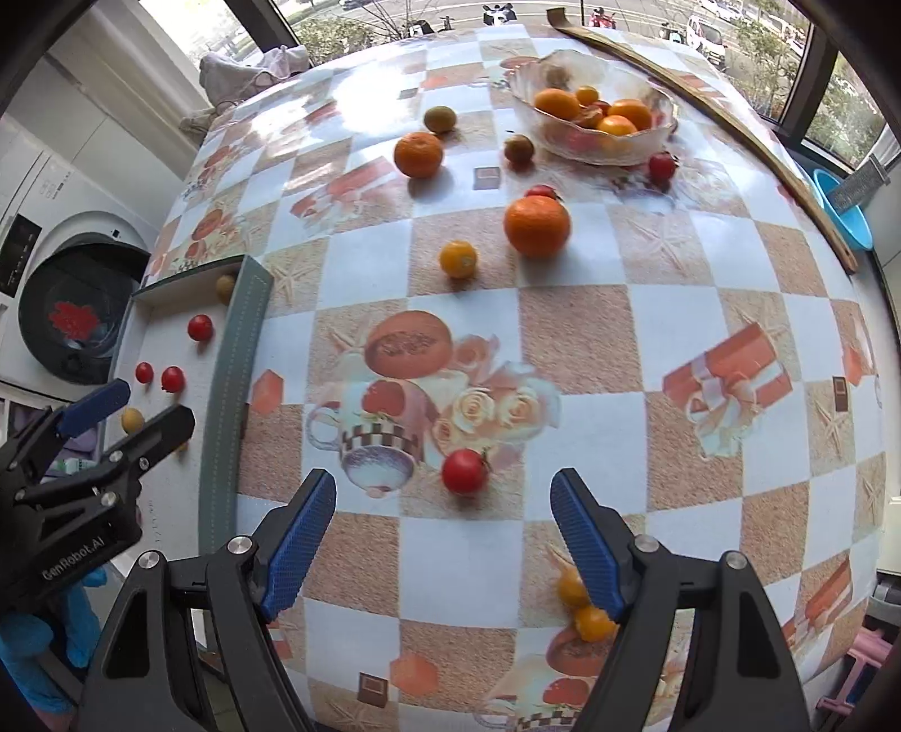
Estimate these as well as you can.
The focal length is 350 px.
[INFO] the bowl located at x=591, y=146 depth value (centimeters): 16.7
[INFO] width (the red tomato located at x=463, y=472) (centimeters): 2.3
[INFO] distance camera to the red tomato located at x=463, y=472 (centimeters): 15.5
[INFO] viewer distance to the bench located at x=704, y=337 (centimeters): 15.7
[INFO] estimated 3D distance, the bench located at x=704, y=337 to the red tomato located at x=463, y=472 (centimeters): 15.7
